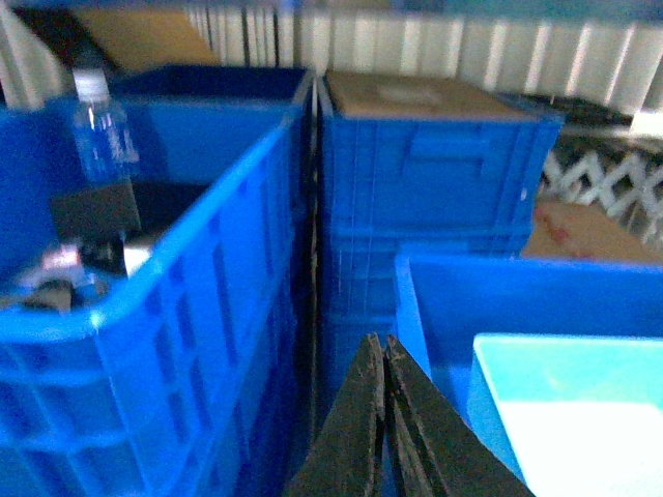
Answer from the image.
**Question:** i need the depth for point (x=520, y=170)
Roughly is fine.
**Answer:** Maybe 60 cm.

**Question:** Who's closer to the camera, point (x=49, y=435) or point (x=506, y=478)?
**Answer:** That's point (x=506, y=478).

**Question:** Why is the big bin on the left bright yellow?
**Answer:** The big bin on the left is actually blue, not yellow.

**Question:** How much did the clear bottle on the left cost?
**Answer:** I can't tell what the bottle cost from a photo.

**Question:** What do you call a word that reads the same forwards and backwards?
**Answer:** A word that reads the same both ways is called a palindrome.

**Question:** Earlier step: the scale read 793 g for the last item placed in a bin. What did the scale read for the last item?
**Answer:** 793 g

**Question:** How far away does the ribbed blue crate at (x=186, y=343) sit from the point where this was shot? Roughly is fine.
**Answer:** 26 cm or so.

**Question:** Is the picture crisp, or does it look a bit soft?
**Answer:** It looks rather soft and blurry, with fine details smeared.

